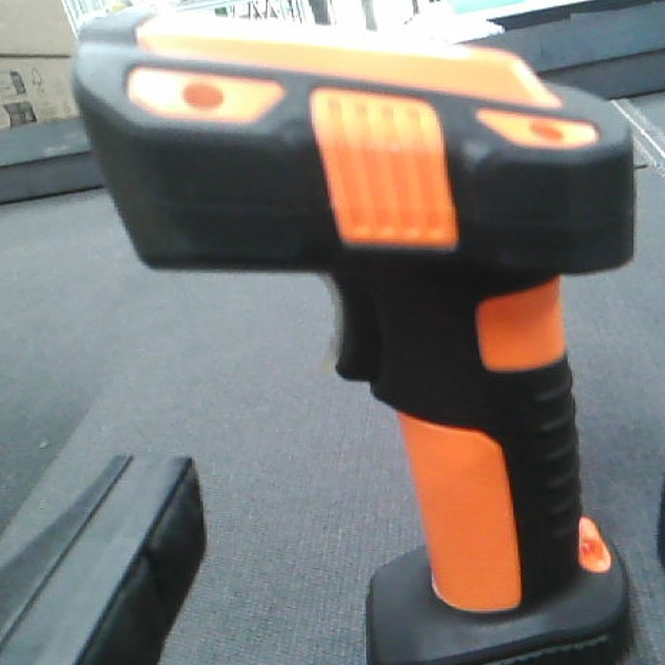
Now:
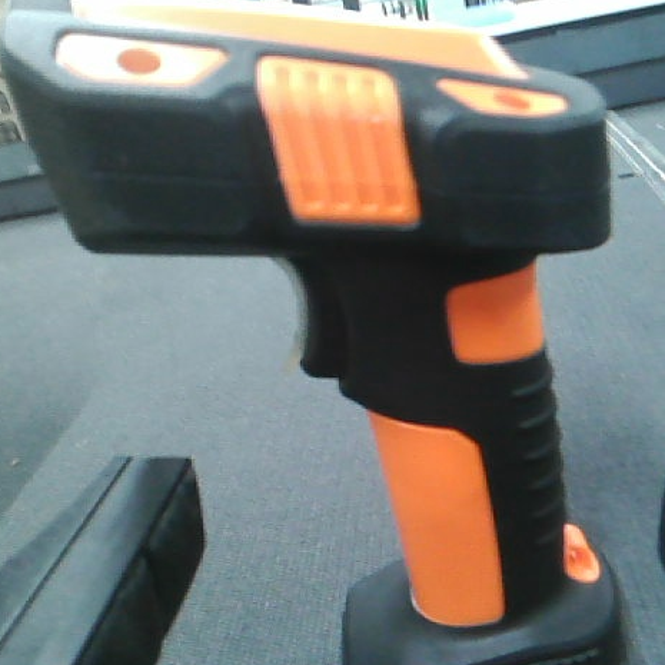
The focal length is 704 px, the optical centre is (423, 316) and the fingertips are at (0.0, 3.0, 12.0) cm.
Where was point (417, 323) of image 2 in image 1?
[449, 333]
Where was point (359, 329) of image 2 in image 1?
[394, 337]
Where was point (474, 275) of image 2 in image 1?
[502, 289]
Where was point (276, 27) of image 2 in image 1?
[326, 59]
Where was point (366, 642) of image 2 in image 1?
[390, 626]
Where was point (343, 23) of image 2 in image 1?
[388, 54]
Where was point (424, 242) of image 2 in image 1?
[459, 262]
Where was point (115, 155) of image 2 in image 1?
[182, 185]
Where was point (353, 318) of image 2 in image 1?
[389, 327]
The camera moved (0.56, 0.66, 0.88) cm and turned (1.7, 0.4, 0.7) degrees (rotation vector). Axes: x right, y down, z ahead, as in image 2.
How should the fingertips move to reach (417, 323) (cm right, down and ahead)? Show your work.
In image 1: (449, 333)
Lens distortion: small
With the camera's turn undone = (449, 333) rotated by (-1.7, -0.4, -0.7) degrees = (444, 354)
Disparity in y = 354 - 323 = 31 px
Pixels from centre = 354 - 316 = 38 px
Depth = (focal length * move down - pixels from centre * move ahead) / disparity = (704 * 0.66 - 38 * 0.88) / 31 = (464.64 - 33.44) / 31 = 431.2 / 31 = 13.9 cm
Right of the camera = (x - centre x) * depth / focal length = (417 - 423) * 13.9 / 704 = -0.1 cm
Down from the camera = (y - centre y) * depth / focal length = (323 - 316) * 13.9 / 704 = 0.1 cm
From the fingertips = (right, down, depth) - fingertips = (-0.1, 0.1, 13.9) - (0.0, 3.0, 12.0) = (-0.1, -2.9, 1.9) cm
If I closed now, would that point be between the fingertips? no
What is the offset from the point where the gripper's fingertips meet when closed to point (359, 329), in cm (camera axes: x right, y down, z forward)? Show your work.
In image 1: (394, 337)
Lens distortion: small
With the camera's turn undone = (394, 337) rotated by (-1.7, -0.4, -0.7) degrees = (389, 358)
Disparity in x = 389 - 359 = 30 px
Pixels from centre = 389 - 423 = -34 px
Depth = (focal length * move right - pixels from centre * move ahead) / disparity = (704 * 0.56 - (-34) * 0.88) / 30 = (394.24 - (-29.92)) / 30 = 424.16 / 30 = 14.1 cm
Right of the camera = (x - centre x) * depth / focal length = (359 - 423) * 14.1 / 704 = -1.3 cm
Down from the camera = (y - centre y) * depth / focal length = (329 - 316) * 14.1 / 704 = 0.3 cm
From the fingertips = (right, down, depth) - fingertips = (-1.3, 0.3, 14.1) - (0.0, 3.0, 12.0) = (-1.3, -2.7, 2.1) cm
If I closed now, would that point be between the fingertips? no
